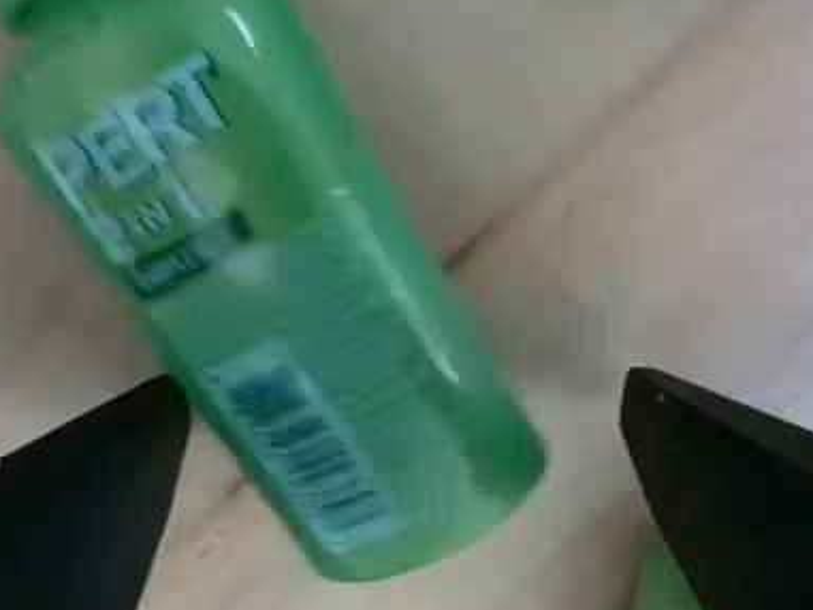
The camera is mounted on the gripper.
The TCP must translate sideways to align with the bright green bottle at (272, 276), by 20mm left.
